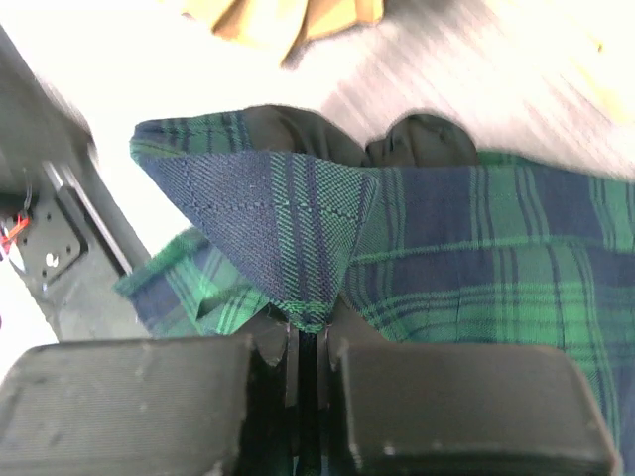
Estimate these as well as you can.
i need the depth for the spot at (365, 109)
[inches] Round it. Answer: 12in
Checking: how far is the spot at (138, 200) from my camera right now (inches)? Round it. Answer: 14in
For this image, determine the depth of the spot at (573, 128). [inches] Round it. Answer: 10in
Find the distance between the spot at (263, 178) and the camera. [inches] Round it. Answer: 4in
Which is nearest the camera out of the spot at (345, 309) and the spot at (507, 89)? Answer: the spot at (345, 309)
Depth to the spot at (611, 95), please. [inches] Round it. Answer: 9in
